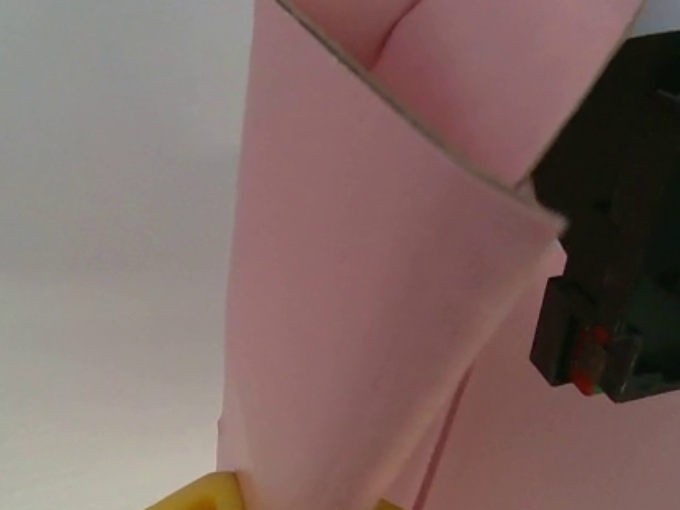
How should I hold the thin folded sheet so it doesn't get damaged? Gently, without creasing or crushing it.
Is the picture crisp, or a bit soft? A bit soft and grainy.
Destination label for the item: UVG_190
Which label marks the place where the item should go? The item should go to the place labelled UVG_190.
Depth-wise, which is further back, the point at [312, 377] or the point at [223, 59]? the point at [223, 59]
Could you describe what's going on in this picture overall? A pink, thin, card-like piece with folded or curved edges fills the middle of the view against a pale, plain background. A black object with a small red patch sits at the right, and bits of yellow show along the bottom edge.
